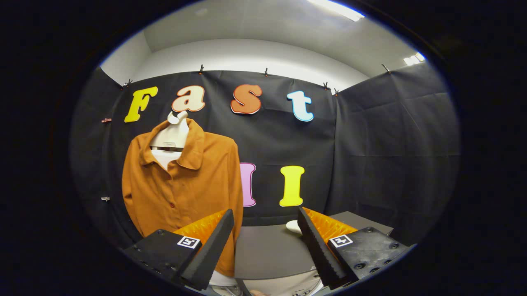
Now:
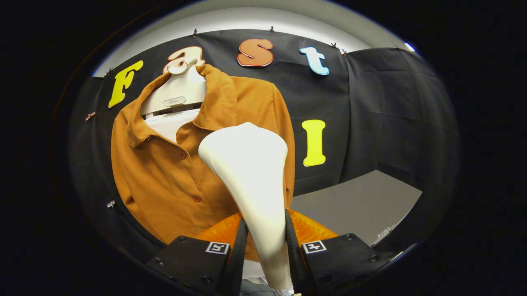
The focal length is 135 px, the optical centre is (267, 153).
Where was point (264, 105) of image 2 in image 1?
[221, 156]
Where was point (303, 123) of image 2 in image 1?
[282, 169]
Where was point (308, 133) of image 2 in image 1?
[286, 178]
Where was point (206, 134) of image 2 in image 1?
[183, 169]
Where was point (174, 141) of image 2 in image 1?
[166, 169]
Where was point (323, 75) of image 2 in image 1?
[306, 121]
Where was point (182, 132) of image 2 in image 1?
[171, 164]
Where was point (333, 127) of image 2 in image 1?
[314, 173]
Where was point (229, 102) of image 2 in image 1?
[198, 152]
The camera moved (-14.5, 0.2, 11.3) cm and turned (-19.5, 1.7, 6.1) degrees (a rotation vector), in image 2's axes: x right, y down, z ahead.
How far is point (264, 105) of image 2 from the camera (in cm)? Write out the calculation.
In image 1: (221, 156)
Lens distortion: too large to triangulate
Depth by eye: about 24.5 cm
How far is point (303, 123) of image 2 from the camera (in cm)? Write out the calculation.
In image 1: (282, 169)
Lens distortion: too large to triangulate
Depth by eye: about 75.7 cm
